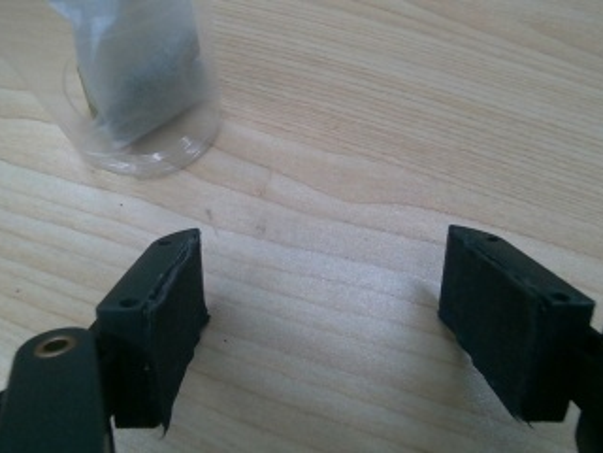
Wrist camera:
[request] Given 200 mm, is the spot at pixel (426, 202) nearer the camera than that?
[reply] Yes.
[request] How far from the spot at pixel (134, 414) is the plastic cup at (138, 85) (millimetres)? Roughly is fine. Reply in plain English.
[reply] Around 87 mm, point to point.
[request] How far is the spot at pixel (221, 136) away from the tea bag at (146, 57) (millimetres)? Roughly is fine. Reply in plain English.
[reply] Estimated: 35 mm.
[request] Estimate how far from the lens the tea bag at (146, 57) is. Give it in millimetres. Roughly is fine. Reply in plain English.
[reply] That's 109 mm.
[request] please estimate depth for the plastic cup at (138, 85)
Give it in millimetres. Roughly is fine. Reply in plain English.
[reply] Somewhere near 113 mm.
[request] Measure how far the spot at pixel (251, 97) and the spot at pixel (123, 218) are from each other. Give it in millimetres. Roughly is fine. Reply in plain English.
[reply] Somewhere around 62 mm.
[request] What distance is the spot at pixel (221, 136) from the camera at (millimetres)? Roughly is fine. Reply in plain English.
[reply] Estimated at 136 mm.
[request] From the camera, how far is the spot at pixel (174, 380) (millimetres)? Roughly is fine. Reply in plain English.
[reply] 72 mm from the camera.
